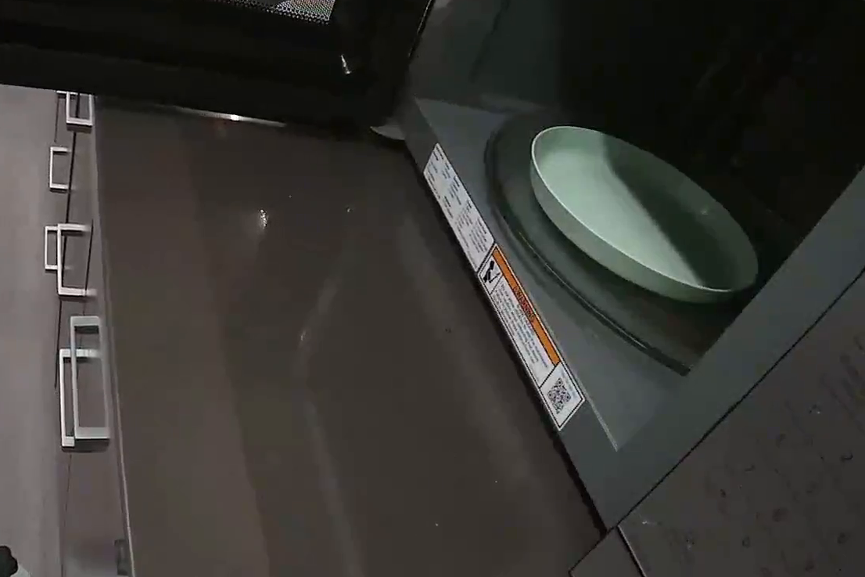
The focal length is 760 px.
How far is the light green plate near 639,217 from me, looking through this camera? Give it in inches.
The depth is 21.3 inches.
